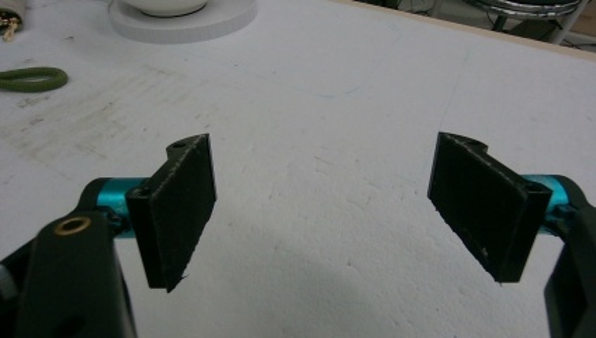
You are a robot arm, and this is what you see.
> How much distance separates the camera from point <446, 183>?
0.100 m
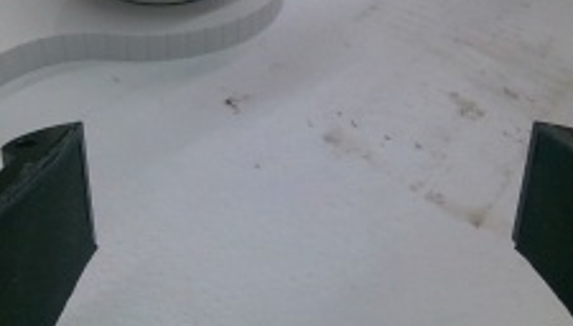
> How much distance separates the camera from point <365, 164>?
0.241 m
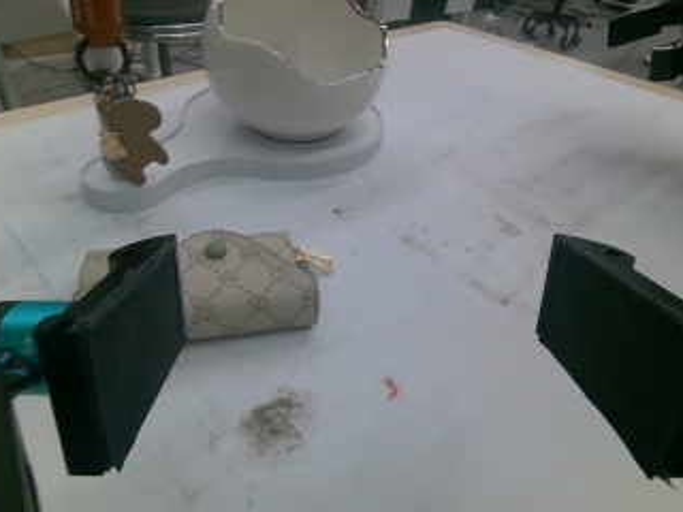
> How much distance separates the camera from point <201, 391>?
0.200 m
